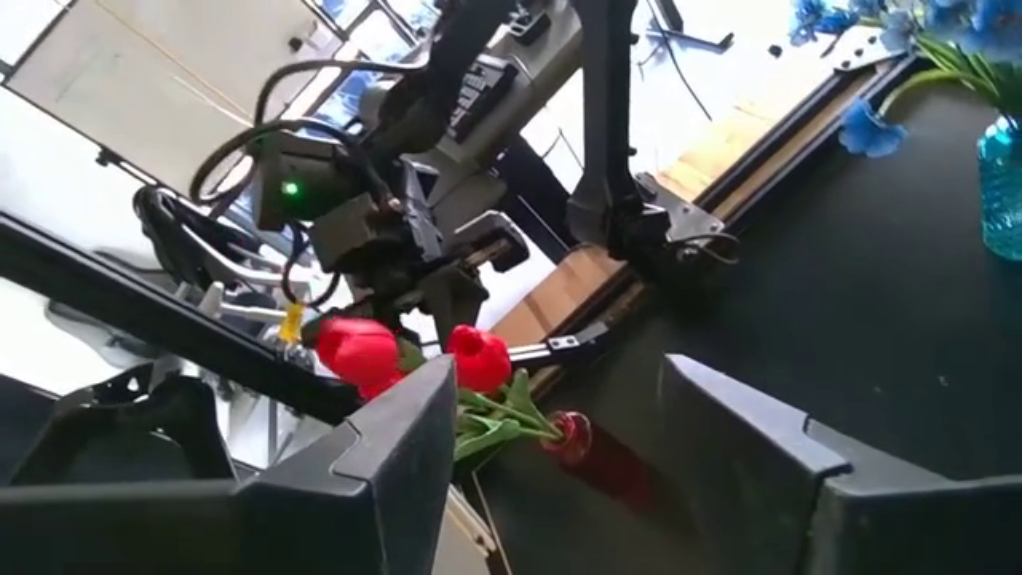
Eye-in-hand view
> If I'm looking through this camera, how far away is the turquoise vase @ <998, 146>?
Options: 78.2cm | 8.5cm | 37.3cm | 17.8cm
37.3cm
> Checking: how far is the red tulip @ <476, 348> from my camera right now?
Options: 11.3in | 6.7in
11.3in
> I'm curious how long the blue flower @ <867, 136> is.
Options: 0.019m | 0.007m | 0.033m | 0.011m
0.033m
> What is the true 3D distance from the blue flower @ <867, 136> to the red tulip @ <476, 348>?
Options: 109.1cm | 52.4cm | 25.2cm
25.2cm
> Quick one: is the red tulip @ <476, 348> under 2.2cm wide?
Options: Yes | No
No
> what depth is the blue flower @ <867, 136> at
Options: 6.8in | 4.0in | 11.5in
11.5in
